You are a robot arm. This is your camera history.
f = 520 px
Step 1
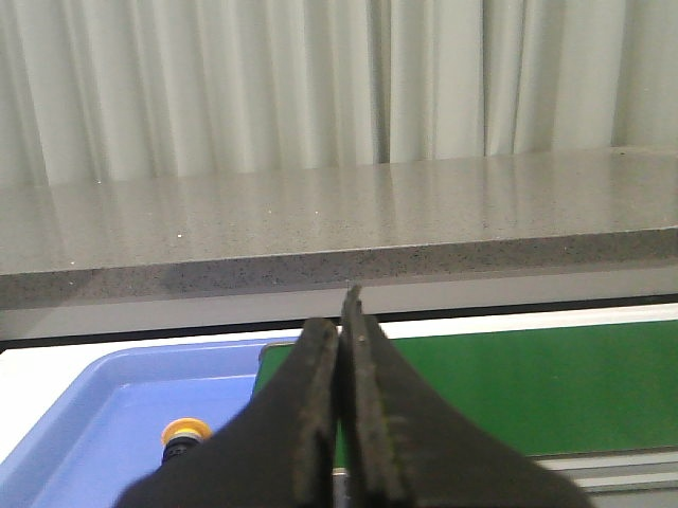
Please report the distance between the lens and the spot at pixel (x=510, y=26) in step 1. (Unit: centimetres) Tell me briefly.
It's about 111.6 cm away.
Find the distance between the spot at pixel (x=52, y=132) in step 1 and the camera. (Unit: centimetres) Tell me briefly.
Roughly 114.9 cm.
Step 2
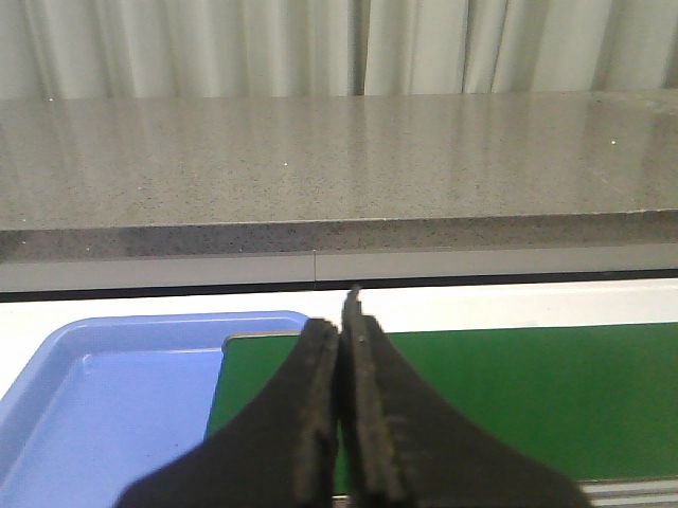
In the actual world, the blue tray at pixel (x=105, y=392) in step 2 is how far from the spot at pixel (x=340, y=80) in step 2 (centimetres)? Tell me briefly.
Close to 86.4 cm.
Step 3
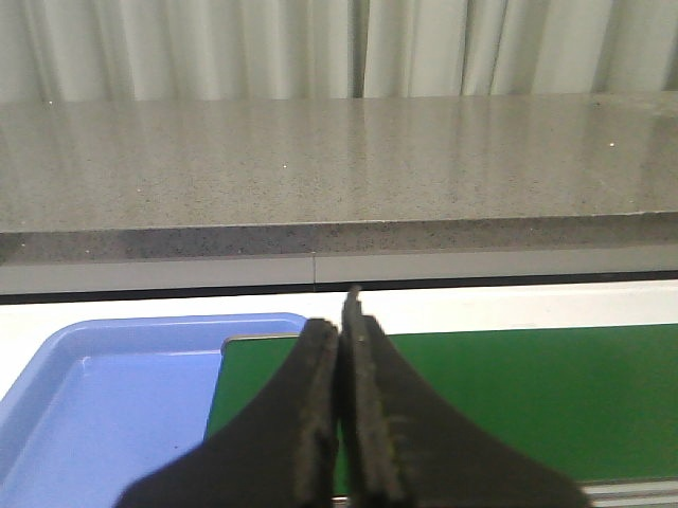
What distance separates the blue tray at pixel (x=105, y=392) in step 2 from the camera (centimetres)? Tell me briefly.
Its depth is about 48.2 cm.
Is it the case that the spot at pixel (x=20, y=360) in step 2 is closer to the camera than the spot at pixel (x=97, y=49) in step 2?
yes
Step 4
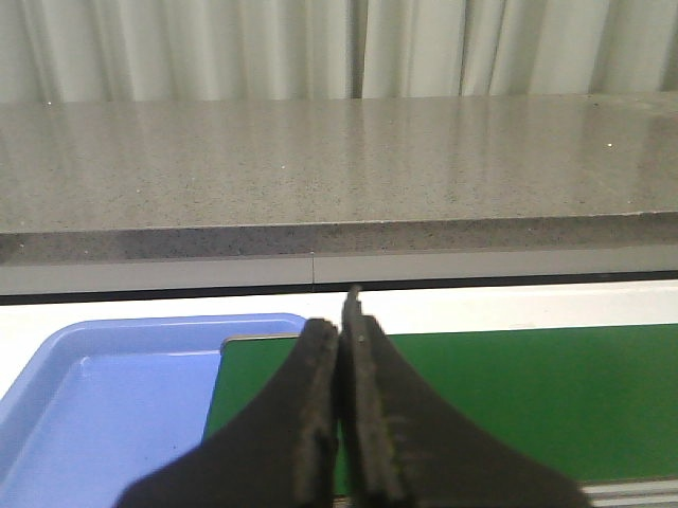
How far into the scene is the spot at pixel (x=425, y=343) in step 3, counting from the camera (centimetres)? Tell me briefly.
43.9 cm.
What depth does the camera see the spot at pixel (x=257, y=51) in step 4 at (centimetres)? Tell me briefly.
Looks like 115.4 cm.
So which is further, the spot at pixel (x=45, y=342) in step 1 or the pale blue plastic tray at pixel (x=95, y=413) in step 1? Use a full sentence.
The farther one is the spot at pixel (x=45, y=342) in step 1.
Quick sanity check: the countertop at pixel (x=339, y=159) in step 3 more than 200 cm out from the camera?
no
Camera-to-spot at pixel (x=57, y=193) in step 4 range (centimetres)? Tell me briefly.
Close to 67.7 cm.
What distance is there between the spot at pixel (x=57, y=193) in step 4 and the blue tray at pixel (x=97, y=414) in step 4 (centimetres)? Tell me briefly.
Straight line: 33.7 cm.
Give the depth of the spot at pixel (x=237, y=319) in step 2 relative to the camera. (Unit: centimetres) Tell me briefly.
About 53.0 cm.
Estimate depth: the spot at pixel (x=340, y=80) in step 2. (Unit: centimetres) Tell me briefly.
Somewhere near 116.4 cm.
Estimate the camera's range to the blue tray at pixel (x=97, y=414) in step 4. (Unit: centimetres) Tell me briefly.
That's 46.1 cm.
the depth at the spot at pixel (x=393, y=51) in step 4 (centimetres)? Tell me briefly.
Maybe 116.9 cm.
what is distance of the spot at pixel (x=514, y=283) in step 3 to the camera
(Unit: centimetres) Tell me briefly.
It's roughly 63.9 cm from the lens.
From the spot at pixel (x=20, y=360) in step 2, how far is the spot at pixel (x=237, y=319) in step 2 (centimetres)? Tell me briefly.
It's about 21.7 cm.
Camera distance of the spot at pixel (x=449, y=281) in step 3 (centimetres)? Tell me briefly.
Maybe 63.9 cm.
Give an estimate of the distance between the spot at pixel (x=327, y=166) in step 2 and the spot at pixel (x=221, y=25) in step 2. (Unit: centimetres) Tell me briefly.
It comes to 54.6 cm.
